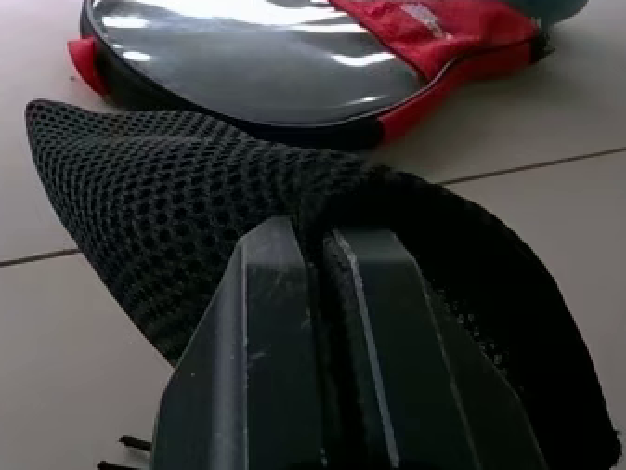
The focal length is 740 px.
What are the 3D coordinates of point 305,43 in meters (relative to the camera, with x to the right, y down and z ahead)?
(-0.004, -0.094, 0.361)

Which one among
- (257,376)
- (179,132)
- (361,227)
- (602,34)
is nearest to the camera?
(257,376)

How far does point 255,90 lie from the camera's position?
0.320 metres

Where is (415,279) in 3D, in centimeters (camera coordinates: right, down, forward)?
(1.0, 0.4, 7.5)

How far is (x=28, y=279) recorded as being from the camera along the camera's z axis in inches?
9.08

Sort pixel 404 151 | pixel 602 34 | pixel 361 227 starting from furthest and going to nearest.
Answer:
pixel 602 34 → pixel 404 151 → pixel 361 227

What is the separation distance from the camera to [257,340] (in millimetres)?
65

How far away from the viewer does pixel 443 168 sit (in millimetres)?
334

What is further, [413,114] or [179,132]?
[413,114]

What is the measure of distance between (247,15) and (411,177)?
0.287 m

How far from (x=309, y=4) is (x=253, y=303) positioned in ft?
1.159

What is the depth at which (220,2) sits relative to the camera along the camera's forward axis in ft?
1.219

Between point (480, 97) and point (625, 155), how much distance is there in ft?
0.248

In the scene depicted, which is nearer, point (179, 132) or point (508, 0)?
point (179, 132)

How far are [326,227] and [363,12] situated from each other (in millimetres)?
330

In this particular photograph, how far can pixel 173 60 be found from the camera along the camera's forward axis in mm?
320

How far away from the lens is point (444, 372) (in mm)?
66

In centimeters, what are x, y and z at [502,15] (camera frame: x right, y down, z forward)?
(10.5, -12.3, 41.9)

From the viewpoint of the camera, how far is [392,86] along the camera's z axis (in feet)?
1.151

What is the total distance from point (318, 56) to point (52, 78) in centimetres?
12.5

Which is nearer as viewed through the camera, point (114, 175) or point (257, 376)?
point (257, 376)

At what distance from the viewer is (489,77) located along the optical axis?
16.22 inches

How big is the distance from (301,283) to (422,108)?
0.287 meters
